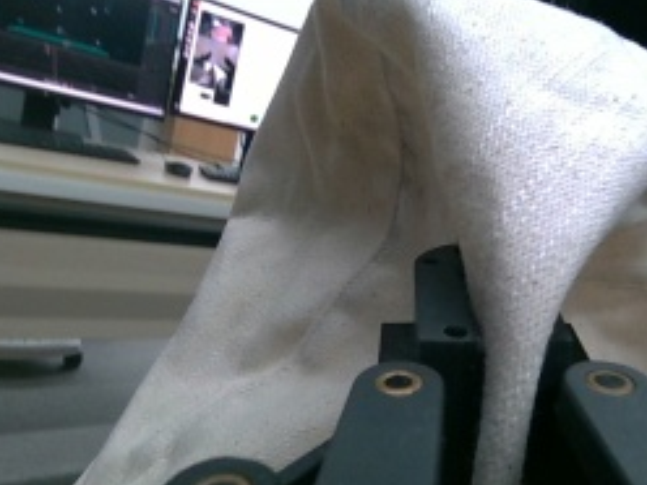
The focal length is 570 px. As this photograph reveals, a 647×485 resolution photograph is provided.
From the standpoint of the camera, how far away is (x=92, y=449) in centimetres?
150.6

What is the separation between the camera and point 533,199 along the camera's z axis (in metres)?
0.087

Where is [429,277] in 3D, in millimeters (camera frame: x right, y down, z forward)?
(20, 7, 103)

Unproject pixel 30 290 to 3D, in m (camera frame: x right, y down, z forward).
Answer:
(-0.641, 0.109, 1.352)

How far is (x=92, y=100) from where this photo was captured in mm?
1641

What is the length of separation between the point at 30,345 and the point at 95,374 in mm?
206

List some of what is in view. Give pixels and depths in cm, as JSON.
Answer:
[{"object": "hat", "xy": [483, 196], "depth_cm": 9.0}, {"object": "desk", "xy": [16, 168], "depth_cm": 124.4}]

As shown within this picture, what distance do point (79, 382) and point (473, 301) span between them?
1.936 m

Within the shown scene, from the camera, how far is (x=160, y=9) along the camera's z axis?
1651 millimetres

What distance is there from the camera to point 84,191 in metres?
1.290

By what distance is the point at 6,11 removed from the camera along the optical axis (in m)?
1.507

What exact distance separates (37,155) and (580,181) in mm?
1465

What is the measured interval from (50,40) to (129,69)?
189 mm

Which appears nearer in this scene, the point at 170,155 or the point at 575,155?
the point at 575,155

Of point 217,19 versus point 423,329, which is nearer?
point 423,329

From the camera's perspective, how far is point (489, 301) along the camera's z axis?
8.5 centimetres

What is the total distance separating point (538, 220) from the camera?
0.282 ft

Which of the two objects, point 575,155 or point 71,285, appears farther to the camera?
point 71,285
